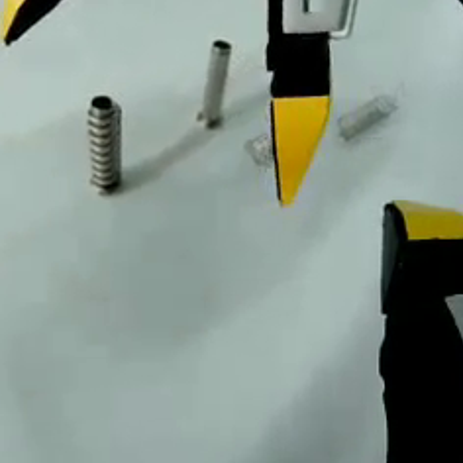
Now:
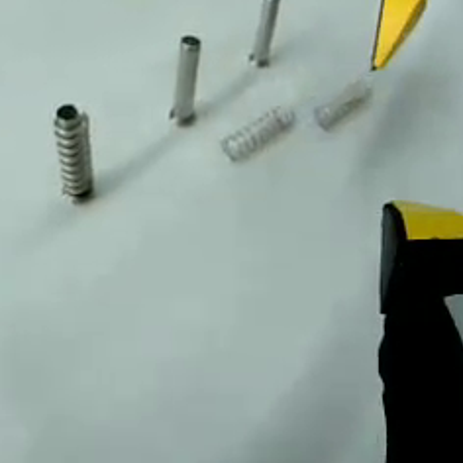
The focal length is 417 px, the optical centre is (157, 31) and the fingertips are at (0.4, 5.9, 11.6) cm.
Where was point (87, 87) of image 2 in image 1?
[120, 82]
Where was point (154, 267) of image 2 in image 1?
[175, 259]
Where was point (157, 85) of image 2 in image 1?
[188, 87]
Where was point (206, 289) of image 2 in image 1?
[225, 284]
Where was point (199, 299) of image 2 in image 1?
[216, 293]
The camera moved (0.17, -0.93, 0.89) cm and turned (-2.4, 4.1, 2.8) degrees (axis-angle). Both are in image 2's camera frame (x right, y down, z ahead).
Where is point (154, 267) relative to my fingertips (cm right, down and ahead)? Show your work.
Match in image 1: (175, 259)
Lens distortion: too large to triangulate
Depth by eye ≈ 16.7 cm
Right of the camera ≈ -0.2 cm
Down from the camera ≈ 10.7 cm
Offset = (right, down, depth) - fingertips = (-0.2, 10.7, 16.7) - (0.4, 5.9, 11.6) = (-0.6, 4.8, 5.1) cm
Between the fingers? no
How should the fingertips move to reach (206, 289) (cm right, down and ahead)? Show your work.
Match in image 1: (225, 284)
Lens distortion: too large to triangulate
Depth by eye ≈ 15.8 cm
Right of the camera ≈ 2.2 cm
Down from the camera ≈ 11.5 cm
Offset = (right, down, depth) - fingertips = (2.2, 11.5, 15.8) - (0.4, 5.9, 11.6) = (1.8, 5.6, 4.2) cm
Between the fingers? no
